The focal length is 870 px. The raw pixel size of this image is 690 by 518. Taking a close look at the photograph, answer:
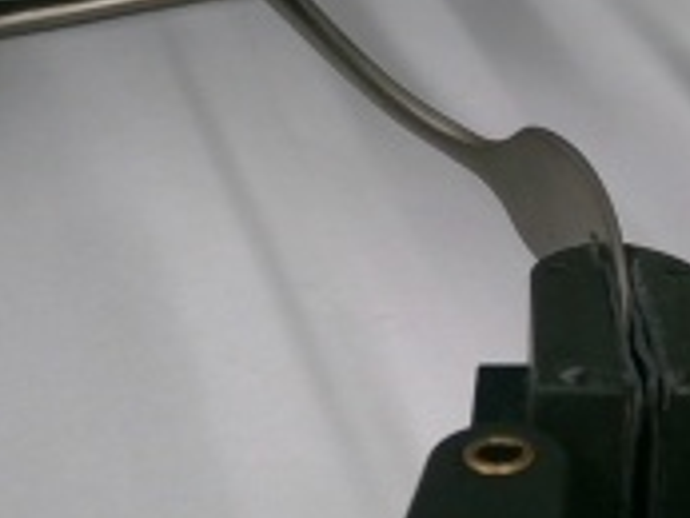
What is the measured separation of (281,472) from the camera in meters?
0.190

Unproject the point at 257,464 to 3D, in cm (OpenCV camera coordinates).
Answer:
(-1.8, 4.4, 19.3)

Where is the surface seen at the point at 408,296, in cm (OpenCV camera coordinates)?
(1.6, 0.9, 20.7)

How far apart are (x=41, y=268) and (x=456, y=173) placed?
0.108 m

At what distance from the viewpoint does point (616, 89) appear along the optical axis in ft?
0.745

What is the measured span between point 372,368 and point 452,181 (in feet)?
0.181

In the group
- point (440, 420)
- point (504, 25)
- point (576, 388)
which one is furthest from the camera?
point (504, 25)

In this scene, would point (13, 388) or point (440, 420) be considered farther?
point (13, 388)

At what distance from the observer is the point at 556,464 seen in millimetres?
64

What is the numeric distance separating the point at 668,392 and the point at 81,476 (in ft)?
0.527

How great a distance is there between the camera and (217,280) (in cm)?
22.4

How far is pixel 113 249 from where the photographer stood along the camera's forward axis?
23.8 centimetres

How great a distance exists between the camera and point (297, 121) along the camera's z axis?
24.8 cm

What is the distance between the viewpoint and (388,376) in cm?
19.6

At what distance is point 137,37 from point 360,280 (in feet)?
0.401

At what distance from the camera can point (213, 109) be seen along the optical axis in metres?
0.259

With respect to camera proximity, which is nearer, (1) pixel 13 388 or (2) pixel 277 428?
(2) pixel 277 428

